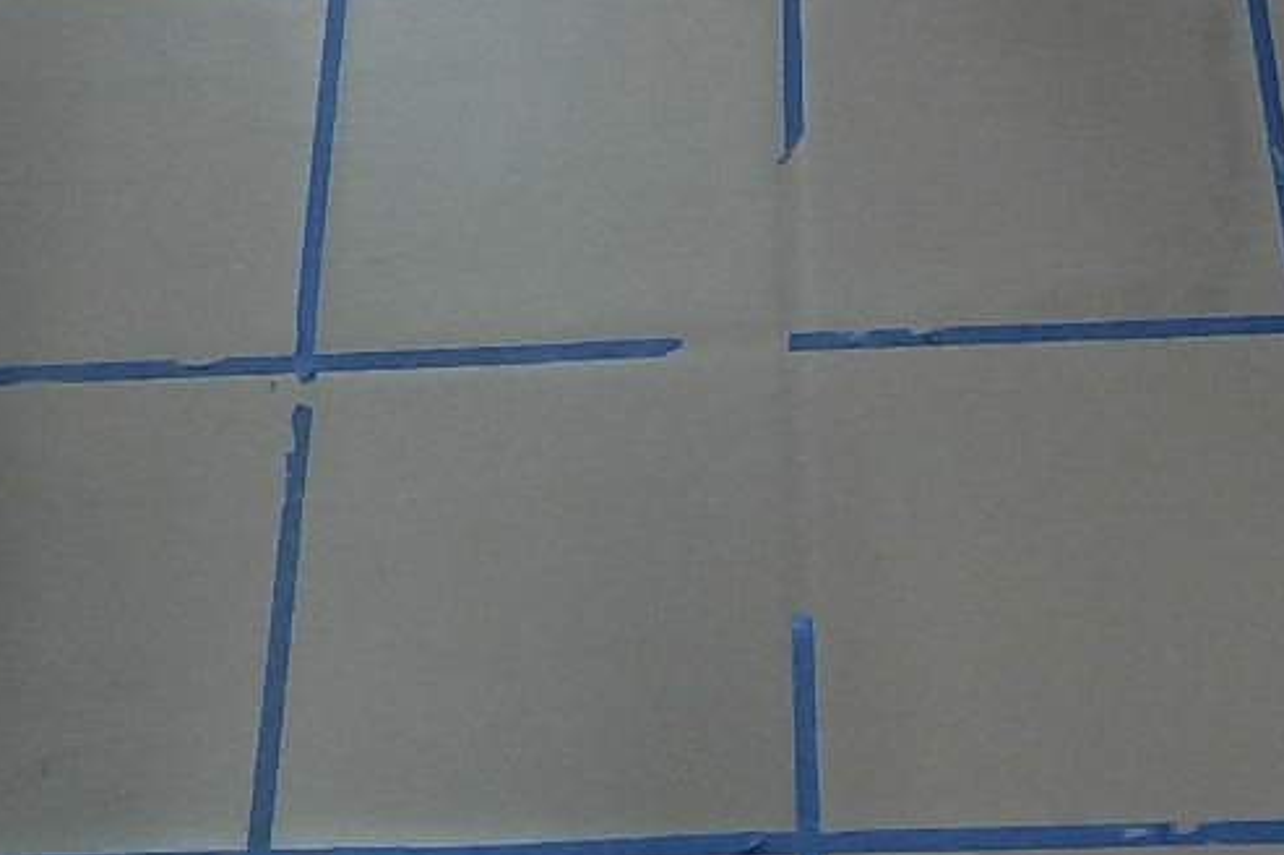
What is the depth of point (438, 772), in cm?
80.4
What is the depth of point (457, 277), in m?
0.909
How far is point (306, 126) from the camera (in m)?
0.951
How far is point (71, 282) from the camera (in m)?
0.923
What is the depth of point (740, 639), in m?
0.827
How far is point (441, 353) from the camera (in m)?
0.897
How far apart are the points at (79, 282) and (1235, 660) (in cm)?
59.3
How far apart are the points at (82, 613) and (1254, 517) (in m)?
0.543
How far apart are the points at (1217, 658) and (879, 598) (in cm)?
15.2
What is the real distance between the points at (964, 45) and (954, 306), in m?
0.152
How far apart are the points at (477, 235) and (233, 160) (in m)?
0.141
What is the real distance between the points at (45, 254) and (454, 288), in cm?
21.7
